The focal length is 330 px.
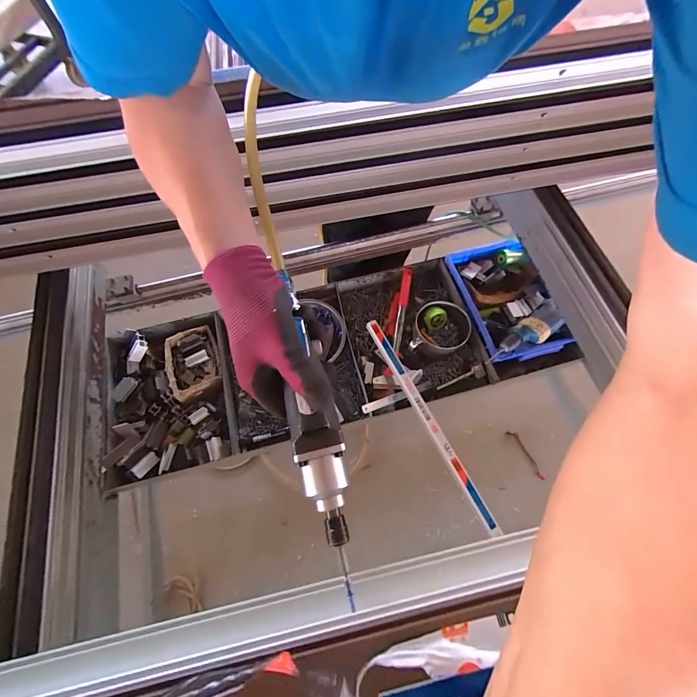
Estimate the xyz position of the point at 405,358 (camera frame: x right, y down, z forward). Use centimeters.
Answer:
(16.1, 2.7, 91.5)

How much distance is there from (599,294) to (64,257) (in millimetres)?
1069

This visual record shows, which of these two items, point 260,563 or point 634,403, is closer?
point 634,403

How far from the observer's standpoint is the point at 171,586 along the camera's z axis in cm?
111.1

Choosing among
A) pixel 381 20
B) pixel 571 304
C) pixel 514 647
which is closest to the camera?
pixel 514 647

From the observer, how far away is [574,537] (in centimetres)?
15.4

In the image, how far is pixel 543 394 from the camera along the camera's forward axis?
1.40 metres

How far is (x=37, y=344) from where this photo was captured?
1.914 feet

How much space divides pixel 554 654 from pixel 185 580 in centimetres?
138.2

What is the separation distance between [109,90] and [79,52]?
0.090 feet

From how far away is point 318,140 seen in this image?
0.56 m

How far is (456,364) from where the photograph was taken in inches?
35.78

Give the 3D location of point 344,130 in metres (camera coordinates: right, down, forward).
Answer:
(-0.007, -0.381, 0.567)

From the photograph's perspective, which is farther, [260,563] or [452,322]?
[260,563]

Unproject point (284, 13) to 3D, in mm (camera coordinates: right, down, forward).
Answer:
(-42, -222, 216)

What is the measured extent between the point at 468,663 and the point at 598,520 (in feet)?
0.44

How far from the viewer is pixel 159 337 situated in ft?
2.94

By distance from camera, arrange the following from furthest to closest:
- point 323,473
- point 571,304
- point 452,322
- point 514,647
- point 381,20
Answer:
1. point 452,322
2. point 571,304
3. point 323,473
4. point 381,20
5. point 514,647

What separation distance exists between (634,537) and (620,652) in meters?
0.04

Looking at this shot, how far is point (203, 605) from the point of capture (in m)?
1.14

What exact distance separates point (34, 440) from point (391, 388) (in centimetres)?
70.3

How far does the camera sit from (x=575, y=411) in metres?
0.97

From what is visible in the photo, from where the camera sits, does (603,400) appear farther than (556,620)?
Yes
